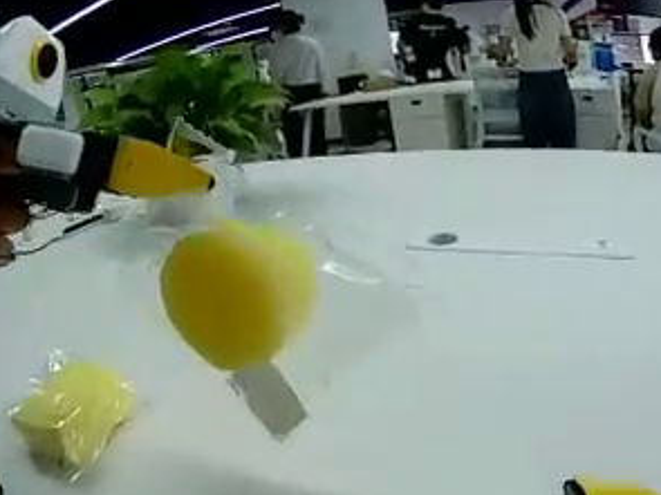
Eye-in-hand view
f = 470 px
### Would pushing the small lumpy yellow block at (77, 411) away from the potted plant at (202, 101) send it rightward in this image?
No

### In a swap of the small lumpy yellow block at (77, 411) and the round yellow silicone ball at (238, 292), is the small lumpy yellow block at (77, 411)'s trip across the image toward the left or right?
Right

### If you rotated this photo by 180 degrees, would the round yellow silicone ball at (238, 292) be the lower of the two, compared with the small lumpy yellow block at (77, 411)?
Yes

### If the two objects were actually the same size, which would look smaller in the image, the round yellow silicone ball at (238, 292) or the small lumpy yellow block at (77, 411)?
The small lumpy yellow block

### Turning the picture 90 degrees clockwise into portrait, which half would hold the potted plant at (202, 101), the top or bottom?
Top

### Sorting the potted plant at (202, 101) and the small lumpy yellow block at (77, 411) by pixel row counted from the top, smallest first, which ends up first in the list: the small lumpy yellow block at (77, 411) or the potted plant at (202, 101)?
The potted plant

